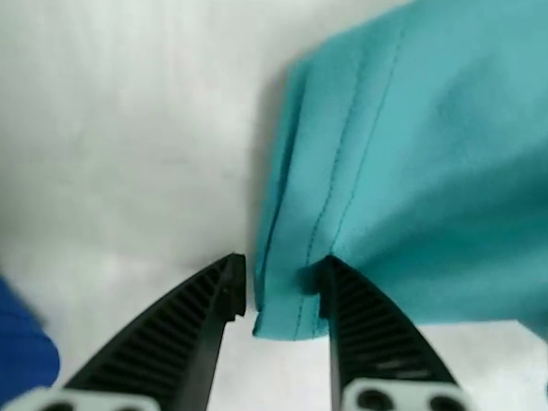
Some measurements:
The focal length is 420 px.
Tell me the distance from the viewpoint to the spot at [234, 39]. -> Around 9.6 cm.
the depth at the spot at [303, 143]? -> Around 10.1 cm.
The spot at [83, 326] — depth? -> Around 12.5 cm.
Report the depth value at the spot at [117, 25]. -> Around 9.4 cm.
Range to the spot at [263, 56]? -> Around 9.7 cm.
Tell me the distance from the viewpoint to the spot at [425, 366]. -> Around 8.4 cm.
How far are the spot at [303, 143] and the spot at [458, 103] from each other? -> Around 3.7 cm.
